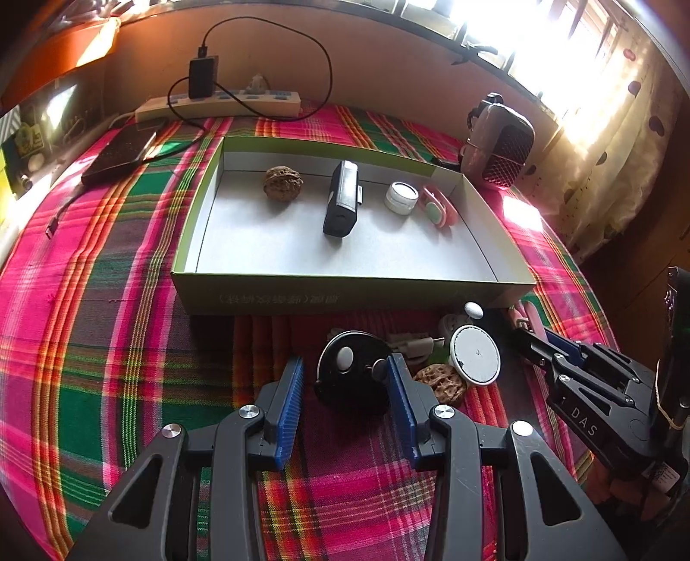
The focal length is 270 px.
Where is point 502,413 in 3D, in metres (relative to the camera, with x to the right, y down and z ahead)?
(0.103, 0.078, 0.139)

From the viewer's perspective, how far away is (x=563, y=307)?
0.754ft

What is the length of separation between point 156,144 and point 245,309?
0.261 meters

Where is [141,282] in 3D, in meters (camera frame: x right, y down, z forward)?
(-0.123, -0.006, 0.126)

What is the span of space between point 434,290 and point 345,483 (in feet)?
0.364

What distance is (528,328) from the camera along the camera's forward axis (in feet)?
0.538

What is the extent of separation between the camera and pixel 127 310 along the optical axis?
11.4 centimetres

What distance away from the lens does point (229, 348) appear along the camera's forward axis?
4.81 inches

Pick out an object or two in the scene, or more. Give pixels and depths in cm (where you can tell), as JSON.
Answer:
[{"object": "black round disc", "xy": [349, 371], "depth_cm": 11.2}, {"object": "walnut", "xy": [283, 182], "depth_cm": 17.5}, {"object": "pink clip", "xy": [438, 210], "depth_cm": 21.9}, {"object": "dark phone", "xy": [121, 156]}, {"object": "small white jar", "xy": [401, 197], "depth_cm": 21.0}, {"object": "green-walled cardboard box", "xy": [354, 294], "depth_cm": 13.2}]

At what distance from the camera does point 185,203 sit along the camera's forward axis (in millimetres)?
169

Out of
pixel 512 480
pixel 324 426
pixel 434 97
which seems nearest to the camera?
pixel 512 480

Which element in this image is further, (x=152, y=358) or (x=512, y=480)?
(x=152, y=358)

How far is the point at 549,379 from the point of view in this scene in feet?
0.405

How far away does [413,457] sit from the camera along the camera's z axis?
65 millimetres

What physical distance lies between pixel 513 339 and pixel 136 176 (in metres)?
0.356

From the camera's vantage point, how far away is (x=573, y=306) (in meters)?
0.240

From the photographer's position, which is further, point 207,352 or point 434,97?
point 434,97

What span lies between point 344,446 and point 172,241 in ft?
0.535
